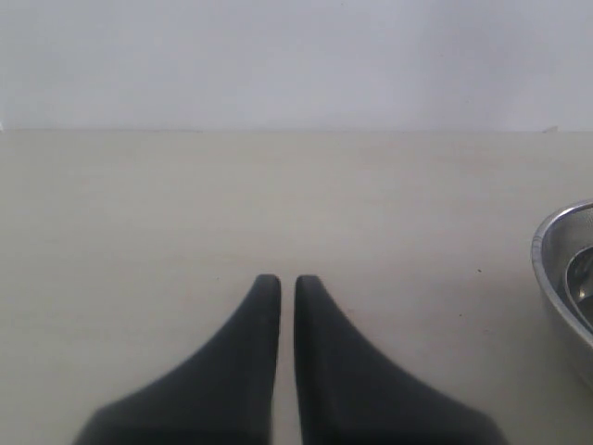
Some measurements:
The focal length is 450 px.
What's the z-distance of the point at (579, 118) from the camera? Approximately 26.1 inches.
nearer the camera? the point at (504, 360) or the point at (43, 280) The point at (504, 360).
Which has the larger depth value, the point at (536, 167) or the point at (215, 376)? The point at (536, 167).
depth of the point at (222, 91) Approximately 25.8 inches.
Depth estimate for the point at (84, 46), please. Approximately 24.6 inches.
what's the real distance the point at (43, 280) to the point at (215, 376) Approximately 15.9 inches.
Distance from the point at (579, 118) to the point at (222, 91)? Approximately 20.2 inches.
